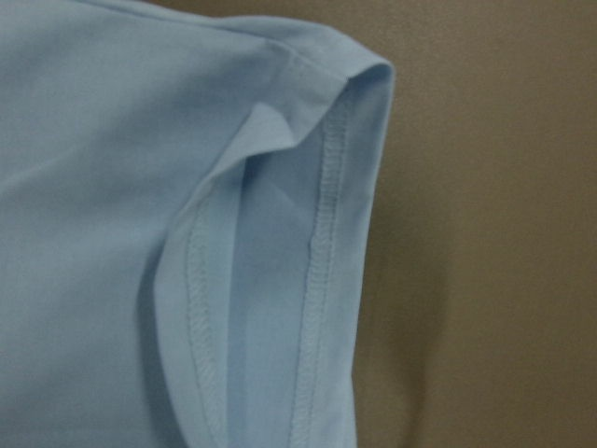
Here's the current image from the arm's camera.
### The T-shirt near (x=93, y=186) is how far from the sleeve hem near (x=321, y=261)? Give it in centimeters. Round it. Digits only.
8

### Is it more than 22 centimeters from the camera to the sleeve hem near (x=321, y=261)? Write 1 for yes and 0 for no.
0

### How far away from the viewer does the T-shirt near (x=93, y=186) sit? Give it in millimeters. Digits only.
145

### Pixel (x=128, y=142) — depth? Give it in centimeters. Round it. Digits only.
15

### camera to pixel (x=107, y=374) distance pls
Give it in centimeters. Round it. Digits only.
14

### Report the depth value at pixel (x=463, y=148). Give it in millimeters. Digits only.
174

